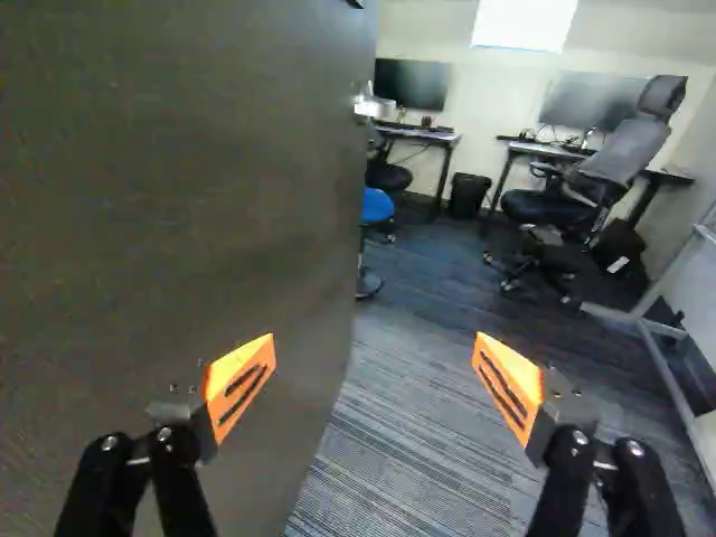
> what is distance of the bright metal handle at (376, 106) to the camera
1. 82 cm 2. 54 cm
2
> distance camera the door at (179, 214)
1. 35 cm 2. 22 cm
2
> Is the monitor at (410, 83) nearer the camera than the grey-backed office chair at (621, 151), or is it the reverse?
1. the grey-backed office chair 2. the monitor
1
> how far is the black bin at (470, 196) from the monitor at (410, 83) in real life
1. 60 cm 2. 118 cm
2
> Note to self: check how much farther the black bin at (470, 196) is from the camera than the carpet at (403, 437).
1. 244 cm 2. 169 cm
2
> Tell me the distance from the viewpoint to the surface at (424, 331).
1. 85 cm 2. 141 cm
2
